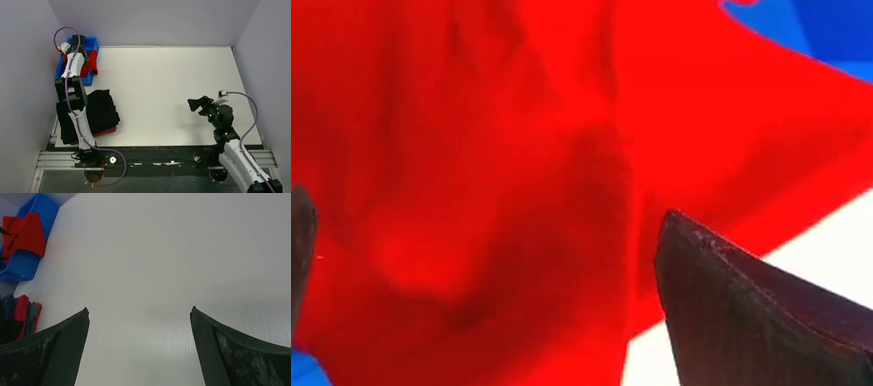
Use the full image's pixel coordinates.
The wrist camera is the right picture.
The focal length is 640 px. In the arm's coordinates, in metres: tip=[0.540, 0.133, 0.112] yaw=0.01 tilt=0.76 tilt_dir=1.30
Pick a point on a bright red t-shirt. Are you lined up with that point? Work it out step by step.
Bright red t-shirt: at (464, 73)
Where the gripper would land, going straight down: (456, 203)
Error right in the picture ≈ 0.002 m
Error up in the picture ≈ 0.034 m
Picture right, in the arm's axes = (cos(yaw), sin(yaw)) = (cos(0.01), sin(0.01)) = (1.000, 0.010)
Picture up, in the arm's axes = (-sin(yaw), cos(yaw)) = (-0.010, 1.000)
Move = error right · picture right + error up · picture up = 0.002 · (1.000, 0.010) + 0.034 · (-0.010, 1.000) = (0.002, 0.034) m
New position = tip + move = (0.540, 0.133) + (0.002, 0.034) = (0.542, 0.167) m
Length of the move = √(0.002² + 0.034²) = 0.034 m
Lined up (within 0.02 m)? 0.034 ≥ 0.02, so no
